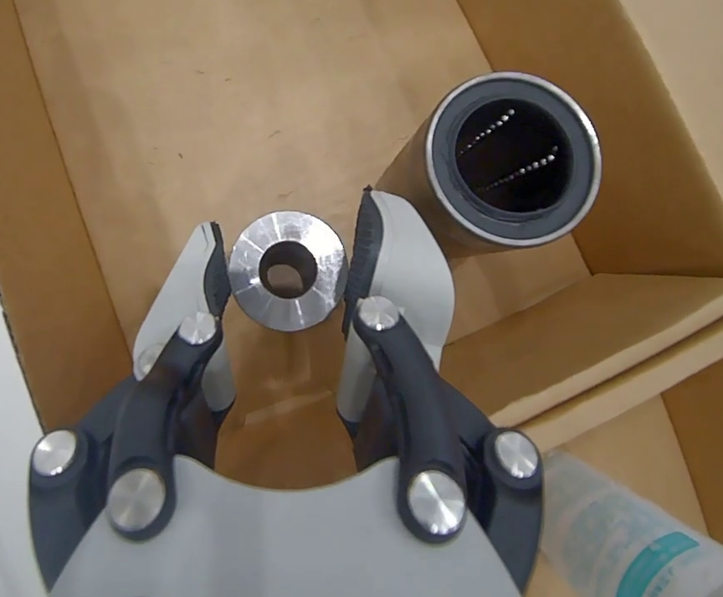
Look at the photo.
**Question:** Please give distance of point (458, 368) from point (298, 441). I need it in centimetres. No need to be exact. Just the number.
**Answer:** 7

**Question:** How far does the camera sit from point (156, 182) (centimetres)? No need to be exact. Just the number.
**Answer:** 16

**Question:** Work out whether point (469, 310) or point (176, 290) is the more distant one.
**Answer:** point (469, 310)

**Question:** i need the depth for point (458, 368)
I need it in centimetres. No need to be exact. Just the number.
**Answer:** 16

